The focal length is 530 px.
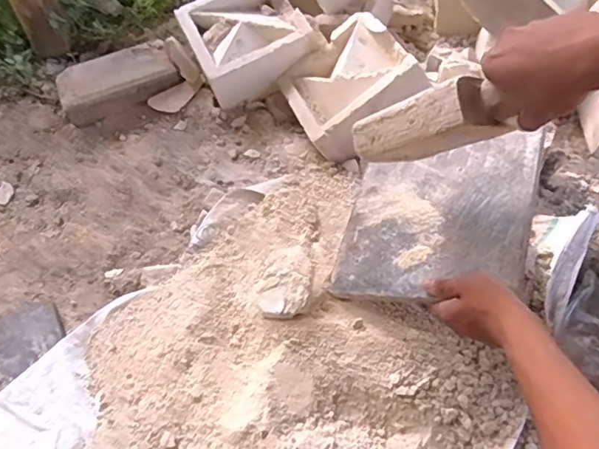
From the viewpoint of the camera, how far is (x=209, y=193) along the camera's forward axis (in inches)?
33.03

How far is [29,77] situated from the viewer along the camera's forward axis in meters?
1.046

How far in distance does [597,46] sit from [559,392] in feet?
0.838

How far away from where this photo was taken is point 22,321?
0.760 m

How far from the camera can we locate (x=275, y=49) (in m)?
0.910

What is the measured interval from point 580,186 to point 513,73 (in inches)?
19.17

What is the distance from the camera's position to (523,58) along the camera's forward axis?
1.392 ft

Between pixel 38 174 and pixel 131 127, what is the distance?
0.181 m

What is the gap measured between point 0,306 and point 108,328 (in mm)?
184

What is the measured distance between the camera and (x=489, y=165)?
2.166 feet

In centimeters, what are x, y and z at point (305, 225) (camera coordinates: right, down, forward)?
(0.8, 0.2, 75.7)

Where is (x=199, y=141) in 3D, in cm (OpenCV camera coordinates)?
(-17.8, -14.7, 94.3)

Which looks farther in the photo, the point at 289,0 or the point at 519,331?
the point at 289,0

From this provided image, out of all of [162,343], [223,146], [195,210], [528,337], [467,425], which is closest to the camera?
[528,337]

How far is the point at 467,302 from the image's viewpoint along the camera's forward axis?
0.549 metres

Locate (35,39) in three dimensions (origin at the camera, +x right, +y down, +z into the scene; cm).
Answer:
(-52.8, -37.0, 107.3)

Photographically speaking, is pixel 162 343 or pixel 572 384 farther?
pixel 162 343

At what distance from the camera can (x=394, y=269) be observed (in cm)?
65.5

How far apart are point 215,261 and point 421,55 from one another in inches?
24.09

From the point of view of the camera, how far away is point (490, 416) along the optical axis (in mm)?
632

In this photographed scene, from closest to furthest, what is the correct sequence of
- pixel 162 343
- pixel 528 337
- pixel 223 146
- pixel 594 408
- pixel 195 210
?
pixel 594 408, pixel 528 337, pixel 162 343, pixel 195 210, pixel 223 146

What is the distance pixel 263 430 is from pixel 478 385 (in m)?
0.264

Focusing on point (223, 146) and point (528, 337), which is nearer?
point (528, 337)
